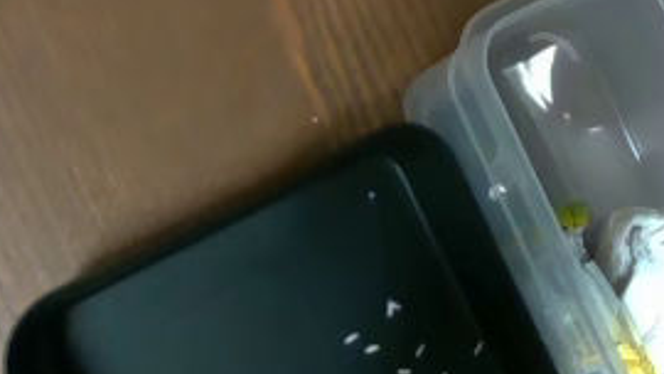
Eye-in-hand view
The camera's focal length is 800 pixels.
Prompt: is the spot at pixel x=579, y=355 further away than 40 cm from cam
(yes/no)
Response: No.

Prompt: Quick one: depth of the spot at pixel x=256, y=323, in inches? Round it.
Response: 14

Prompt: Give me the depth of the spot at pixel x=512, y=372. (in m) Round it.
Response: 0.38

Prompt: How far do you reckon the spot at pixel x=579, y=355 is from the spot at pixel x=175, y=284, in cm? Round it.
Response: 18

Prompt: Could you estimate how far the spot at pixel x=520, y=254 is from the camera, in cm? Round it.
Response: 34

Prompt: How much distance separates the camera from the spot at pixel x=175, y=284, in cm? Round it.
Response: 35

